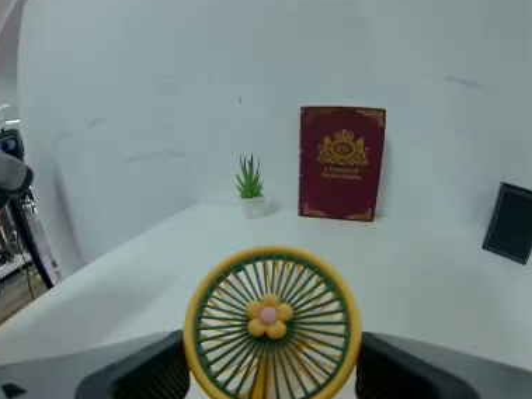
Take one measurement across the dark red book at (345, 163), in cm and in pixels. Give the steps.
Actual size ≈ 15.2 cm
Edges: (301, 163), (381, 164)
Size in the image = √((381 − 301)² + (164 − 163)²) = 80 px
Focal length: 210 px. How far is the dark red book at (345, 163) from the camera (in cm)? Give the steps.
Depth = focal length × actual size / size in the image = 210 × 15.2 / 80 = 39.9 cm
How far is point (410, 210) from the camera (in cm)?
40.4
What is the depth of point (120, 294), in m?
0.227
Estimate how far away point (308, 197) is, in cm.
42.6
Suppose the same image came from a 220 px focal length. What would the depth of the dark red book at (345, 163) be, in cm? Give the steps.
Depth = focal length × actual size / size in the image = 220 × 15.2 / 80 = 41.8 cm
